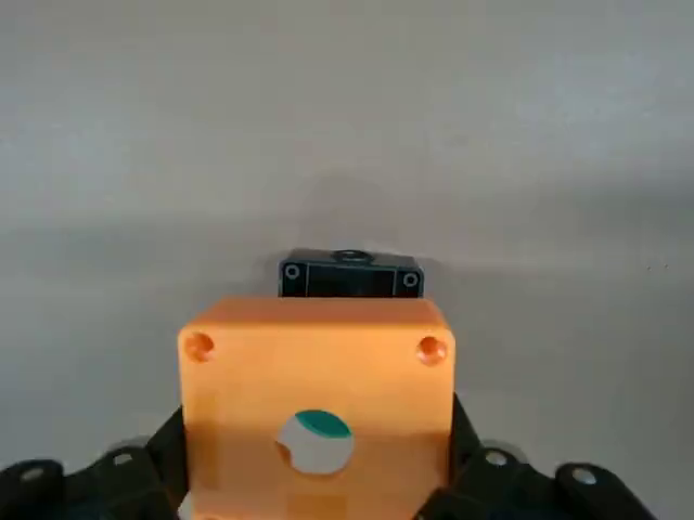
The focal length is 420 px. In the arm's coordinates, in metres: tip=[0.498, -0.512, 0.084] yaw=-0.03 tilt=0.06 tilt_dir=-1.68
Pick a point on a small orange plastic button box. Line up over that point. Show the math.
Small orange plastic button box: pixel (352, 373)
Spot straight below the gripper: (326, 402)
Offset right in the image: about 0.010 m
Offset up in the image: about 0.029 m
Image right, in the arm's axes = (cos(yaw), sin(yaw)) = (cos(-0.03), sin(-0.03)) = (1.000, -0.030)
Image up, in the arm's axes = (-sin(yaw), cos(yaw)) = (0.030, 1.000)
Move = offset right * image right + offset up * image up = 0.010 * (1.000, -0.030) + 0.029 * (0.030, 1.000) = (0.011, 0.029) m
New position = tip + move = (0.498, -0.512) + (0.011, 0.029) = (0.509, -0.483) m
Length of the move = sqrt(0.011^2 + 0.029^2) = 0.031 m
Lined up to begin with (within 0.02 m)? 0.031 >= 0.02, so no
